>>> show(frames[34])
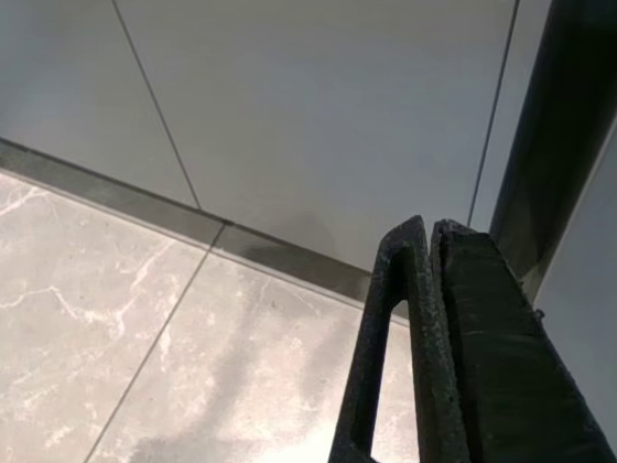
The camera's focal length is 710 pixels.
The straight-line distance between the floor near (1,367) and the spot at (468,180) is 0.61 m.
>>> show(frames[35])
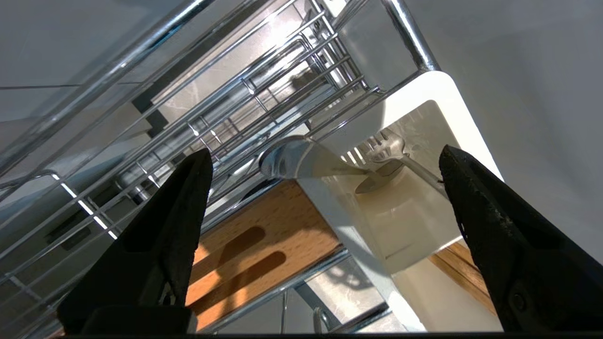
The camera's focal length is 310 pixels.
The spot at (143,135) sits 0.60 m from the camera.
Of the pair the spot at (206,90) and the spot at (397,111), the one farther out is the spot at (206,90).
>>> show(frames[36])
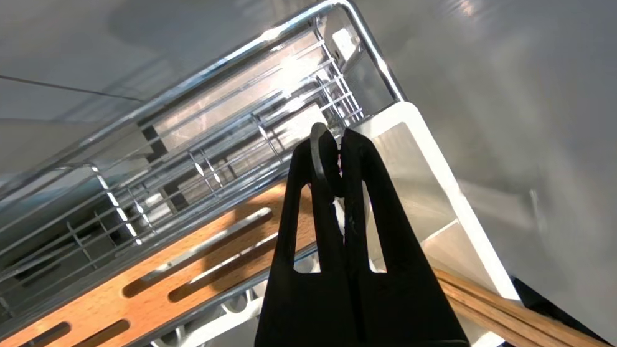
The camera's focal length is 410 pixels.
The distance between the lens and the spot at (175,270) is 0.27 m.
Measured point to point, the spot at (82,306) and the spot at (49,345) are 0.04 m apart.
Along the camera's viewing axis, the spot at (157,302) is 0.27 m out.
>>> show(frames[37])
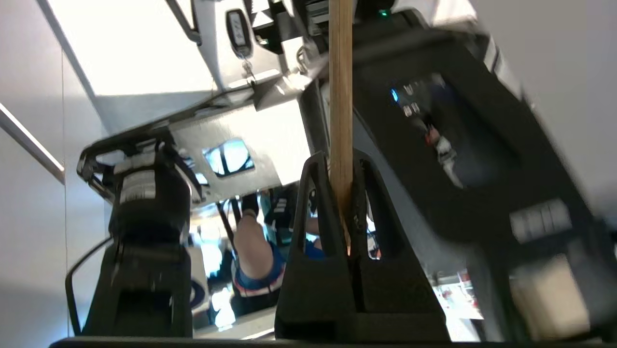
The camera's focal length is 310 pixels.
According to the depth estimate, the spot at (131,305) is 0.30 m from the camera.
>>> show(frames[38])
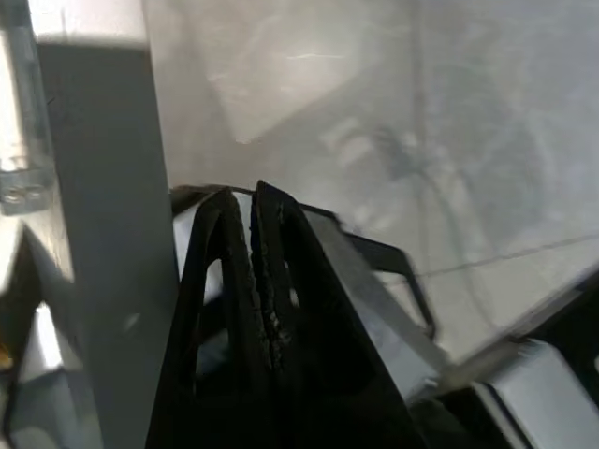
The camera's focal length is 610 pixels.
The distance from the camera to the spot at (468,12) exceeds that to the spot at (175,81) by 0.18 m.
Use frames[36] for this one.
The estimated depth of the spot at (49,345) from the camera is 0.29 m.
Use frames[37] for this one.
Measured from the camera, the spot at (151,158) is 0.36 m away.
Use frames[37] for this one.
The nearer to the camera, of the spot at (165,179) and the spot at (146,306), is the spot at (146,306).
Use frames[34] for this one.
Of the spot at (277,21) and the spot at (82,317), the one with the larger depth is the spot at (82,317).
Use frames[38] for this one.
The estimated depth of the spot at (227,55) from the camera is 0.91 m.
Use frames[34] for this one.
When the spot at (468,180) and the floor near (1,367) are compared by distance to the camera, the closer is the spot at (468,180).
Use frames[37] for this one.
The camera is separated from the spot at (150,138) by 0.36 m.
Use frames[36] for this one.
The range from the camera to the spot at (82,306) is 0.28 m.
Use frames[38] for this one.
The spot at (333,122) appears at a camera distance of 1.00 m.
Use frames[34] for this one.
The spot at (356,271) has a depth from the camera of 0.87 m.
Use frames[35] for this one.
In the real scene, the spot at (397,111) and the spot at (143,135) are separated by 0.59 m, point to point.
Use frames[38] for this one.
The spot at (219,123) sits 0.92 m from the camera.
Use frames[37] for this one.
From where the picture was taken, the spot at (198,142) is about 0.37 m away.
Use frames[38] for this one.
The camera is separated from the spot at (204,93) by 0.91 m.
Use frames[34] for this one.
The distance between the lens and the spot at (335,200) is 0.67 m.
